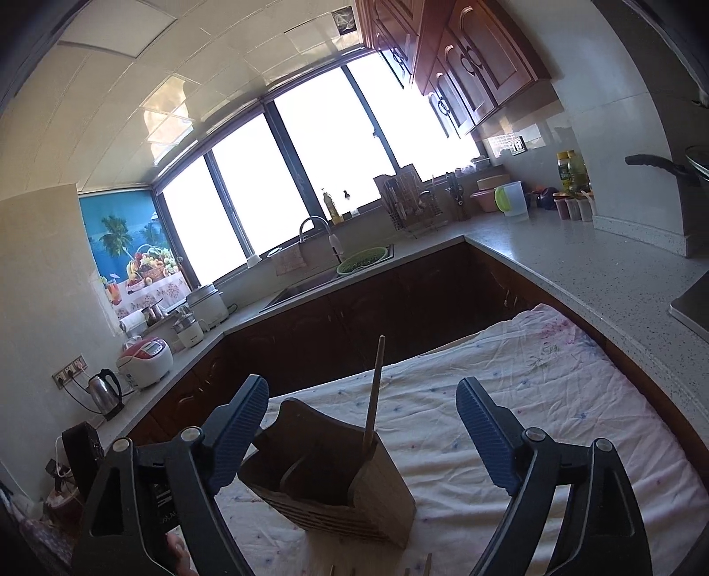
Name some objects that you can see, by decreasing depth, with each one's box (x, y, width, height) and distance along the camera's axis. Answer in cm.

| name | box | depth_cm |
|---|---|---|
| green colander | [336, 247, 52, 29] | 151.6 |
| red and white rice cooker | [116, 338, 57, 51] | 97.1 |
| clear plastic pitcher | [495, 181, 34, 40] | 93.7 |
| knife block | [238, 398, 178, 151] | 22.1 |

